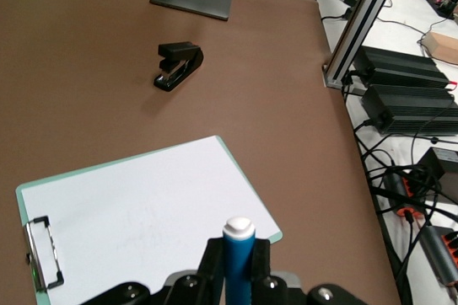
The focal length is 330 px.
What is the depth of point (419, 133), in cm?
76.5
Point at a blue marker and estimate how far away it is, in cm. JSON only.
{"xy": [238, 231], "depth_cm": 14.2}
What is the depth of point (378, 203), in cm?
59.8
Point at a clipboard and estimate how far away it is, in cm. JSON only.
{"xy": [135, 218], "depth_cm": 44.8}
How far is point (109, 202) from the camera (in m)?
0.453
